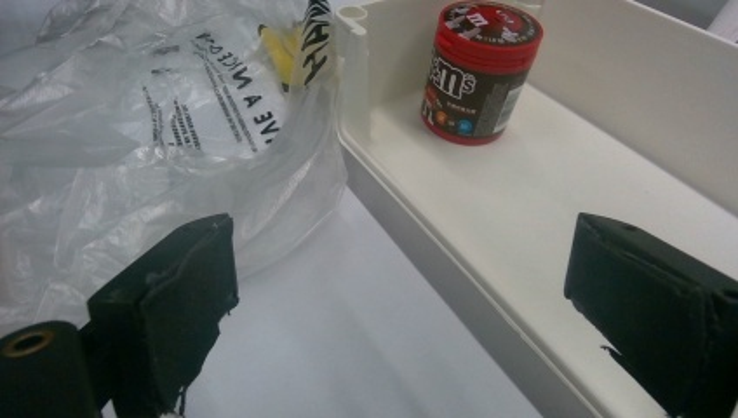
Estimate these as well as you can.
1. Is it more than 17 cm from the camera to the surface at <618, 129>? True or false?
True.
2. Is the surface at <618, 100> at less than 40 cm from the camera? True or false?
True.
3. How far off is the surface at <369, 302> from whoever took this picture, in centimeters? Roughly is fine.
Approx. 19 cm.
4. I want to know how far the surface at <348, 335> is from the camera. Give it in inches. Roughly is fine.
Approx. 7 in.
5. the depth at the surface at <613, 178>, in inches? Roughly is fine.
Approx. 10 in.
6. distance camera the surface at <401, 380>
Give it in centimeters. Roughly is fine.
Approx. 17 cm.
